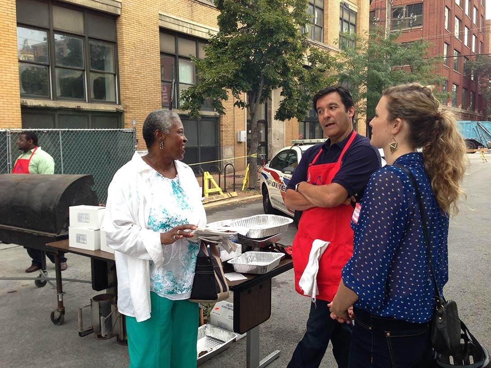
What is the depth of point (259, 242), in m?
3.412
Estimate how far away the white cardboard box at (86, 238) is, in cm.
384.4
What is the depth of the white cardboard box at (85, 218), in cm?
400.8
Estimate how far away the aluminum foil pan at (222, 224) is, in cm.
360.5
